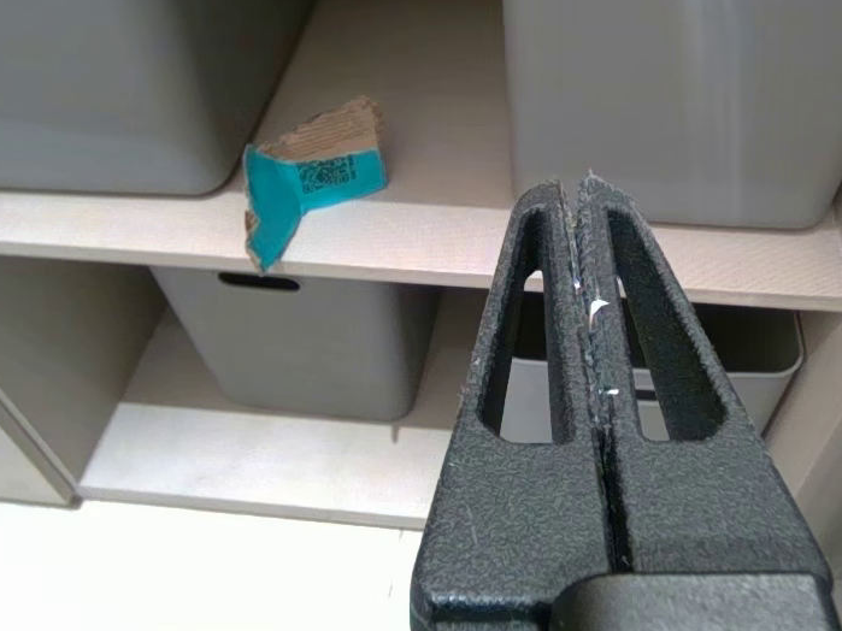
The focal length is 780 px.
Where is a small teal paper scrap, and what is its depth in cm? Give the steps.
Position in the image: (313, 180)
Edges: (245, 215), (382, 154)
Size in the image = sqrt((382 - 245)^2 + (215 - 154)^2) = 150 px
Actual size ≈ 11.1 cm
Distance from the camera = focal length * actual size / size in the image = 780 * 11.1 / 150 = 57.7 cm
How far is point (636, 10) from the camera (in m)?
0.44
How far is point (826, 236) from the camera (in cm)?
56.0
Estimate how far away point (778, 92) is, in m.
0.47
